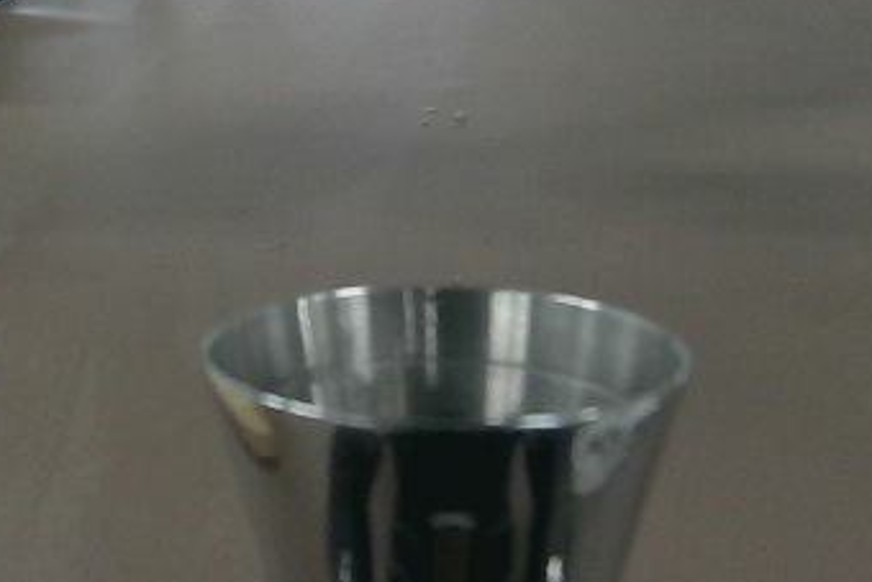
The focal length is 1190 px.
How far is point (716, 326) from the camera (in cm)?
53.2
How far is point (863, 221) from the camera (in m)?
0.61
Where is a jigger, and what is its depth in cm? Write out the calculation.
Pixel: (447, 447)
Opposite edges: (250, 515), (637, 515)
Size in the image = 637 - 250 = 387 px
True size ≈ 3.6 cm
Distance from the camera = focal length * true size / size in the image = 1190 * 3.6 / 387 = 11.1 cm
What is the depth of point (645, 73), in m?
0.83
